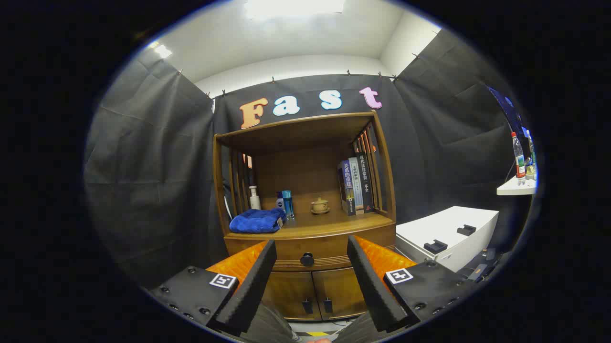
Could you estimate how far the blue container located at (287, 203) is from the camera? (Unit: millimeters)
706 mm

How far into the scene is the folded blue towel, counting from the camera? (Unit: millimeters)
482 mm

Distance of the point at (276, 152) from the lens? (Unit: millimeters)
829 mm

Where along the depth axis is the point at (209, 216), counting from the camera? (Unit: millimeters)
980 mm

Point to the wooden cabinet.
(305, 190)

